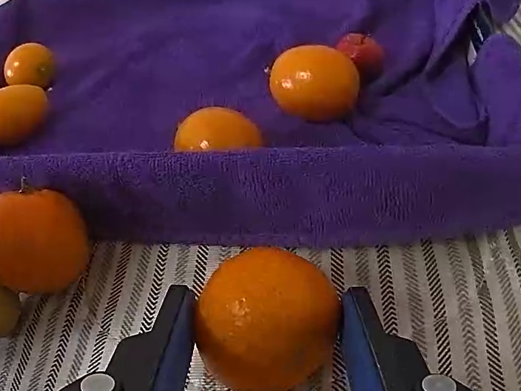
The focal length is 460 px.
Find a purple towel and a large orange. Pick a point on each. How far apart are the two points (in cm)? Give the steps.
Purple towel: at (445, 148), depth ≈ 12.7 cm
Large orange: at (268, 312), depth ≈ 10.8 cm
Difference across the image ≈ 6.7 cm
Depth difference = 12.7 − 10.8 = 1.9 cm
Total distance = √(difference across the image² + depth difference²) = √(6.7² + 1.9²) = 7.0 cm
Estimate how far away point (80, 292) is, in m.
0.158
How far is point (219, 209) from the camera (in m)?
0.149
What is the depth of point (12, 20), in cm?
30.3
